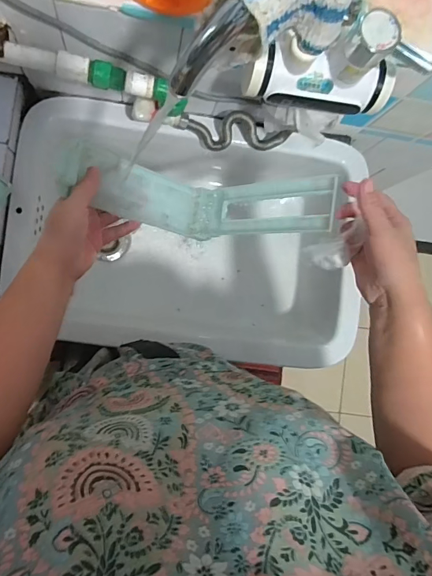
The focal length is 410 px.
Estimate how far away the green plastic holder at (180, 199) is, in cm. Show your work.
Endpoints: (60, 180), (334, 216)
Physical span ≈ 32.3 cm
Span in the image = √((334 - 60)² + (216 - 180)²) = 276 px
Depth = focal length × physical span / span in the image = 410 × 32.3 / 276 = 48.0 cm
